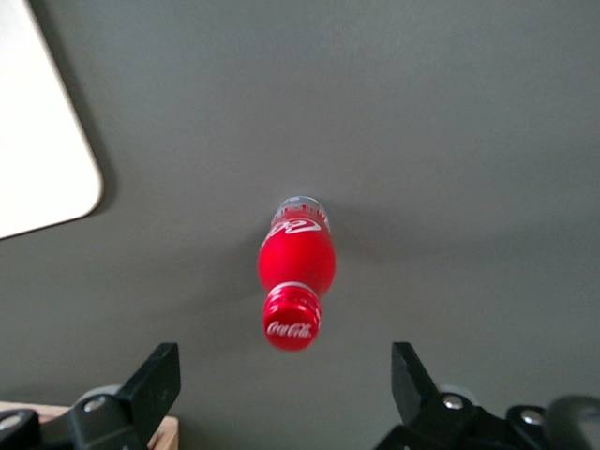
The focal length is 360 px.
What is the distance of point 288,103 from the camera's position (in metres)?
0.304

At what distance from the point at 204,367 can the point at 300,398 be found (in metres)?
0.107

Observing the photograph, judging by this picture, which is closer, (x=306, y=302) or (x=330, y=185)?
(x=306, y=302)

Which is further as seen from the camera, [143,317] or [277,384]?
[277,384]

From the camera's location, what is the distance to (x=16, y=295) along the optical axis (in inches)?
13.68

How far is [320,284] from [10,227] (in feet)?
0.998

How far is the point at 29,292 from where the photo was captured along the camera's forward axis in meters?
0.347

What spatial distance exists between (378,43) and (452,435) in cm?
28.9

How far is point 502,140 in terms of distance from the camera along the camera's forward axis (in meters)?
0.315

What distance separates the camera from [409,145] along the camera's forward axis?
1.032 feet

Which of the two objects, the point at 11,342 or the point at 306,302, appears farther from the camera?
the point at 11,342

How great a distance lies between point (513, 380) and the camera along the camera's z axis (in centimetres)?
38.3

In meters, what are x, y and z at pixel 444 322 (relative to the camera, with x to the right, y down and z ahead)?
(0.142, 0.098, 0.363)

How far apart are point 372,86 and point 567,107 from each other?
0.558 ft

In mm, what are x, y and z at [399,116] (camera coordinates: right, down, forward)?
(82, -93, 308)

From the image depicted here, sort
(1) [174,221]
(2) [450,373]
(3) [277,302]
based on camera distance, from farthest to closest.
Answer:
1. (2) [450,373]
2. (1) [174,221]
3. (3) [277,302]

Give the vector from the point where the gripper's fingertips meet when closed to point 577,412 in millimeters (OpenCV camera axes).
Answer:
(156, 47, 38)

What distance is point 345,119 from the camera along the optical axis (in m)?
0.308

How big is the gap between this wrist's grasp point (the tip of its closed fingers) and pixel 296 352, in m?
0.228

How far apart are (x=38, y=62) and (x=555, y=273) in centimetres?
49.8

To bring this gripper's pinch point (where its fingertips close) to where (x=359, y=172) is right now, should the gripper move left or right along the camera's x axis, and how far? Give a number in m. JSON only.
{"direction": "right", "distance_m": 0.059}

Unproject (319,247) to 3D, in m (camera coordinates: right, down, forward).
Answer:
(0.009, 0.014, 0.221)

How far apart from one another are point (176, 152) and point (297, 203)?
11.5 centimetres

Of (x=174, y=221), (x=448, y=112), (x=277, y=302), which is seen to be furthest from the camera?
(x=174, y=221)

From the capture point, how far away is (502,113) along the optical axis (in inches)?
12.15

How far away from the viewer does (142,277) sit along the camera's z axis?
0.345 metres

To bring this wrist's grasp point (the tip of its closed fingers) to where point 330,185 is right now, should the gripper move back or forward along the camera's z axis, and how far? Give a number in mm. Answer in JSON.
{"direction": "forward", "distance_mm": 168}
